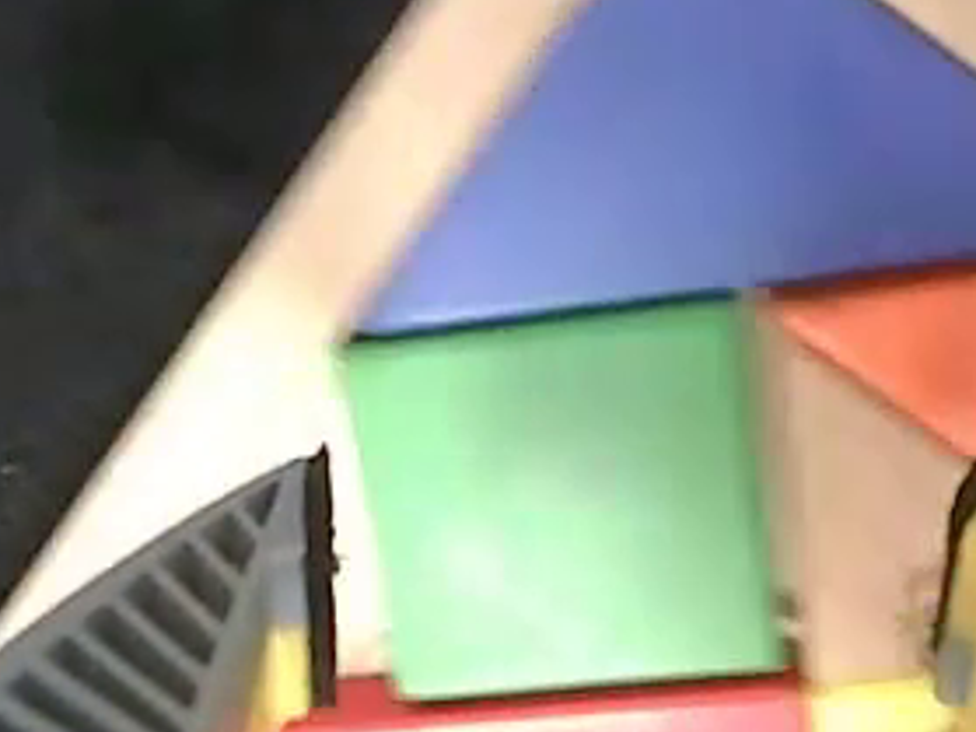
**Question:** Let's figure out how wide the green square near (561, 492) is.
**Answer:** Around 0.03 m.

